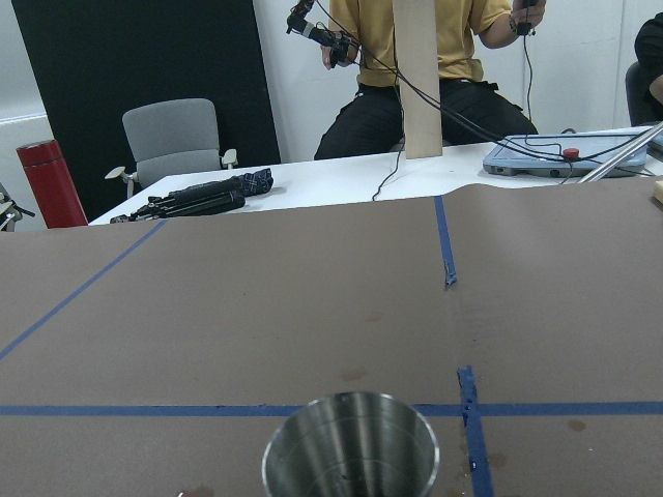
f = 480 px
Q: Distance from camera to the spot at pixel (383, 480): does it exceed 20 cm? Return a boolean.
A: False
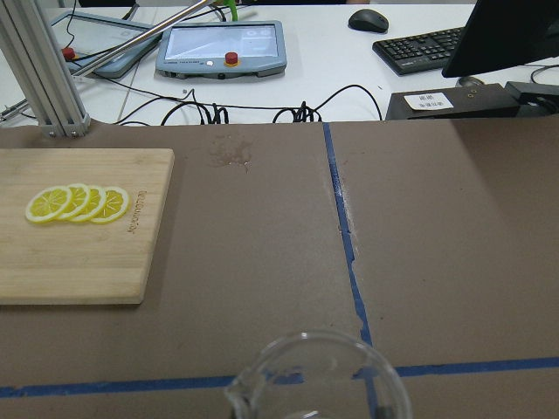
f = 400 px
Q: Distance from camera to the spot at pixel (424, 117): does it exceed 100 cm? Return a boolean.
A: False
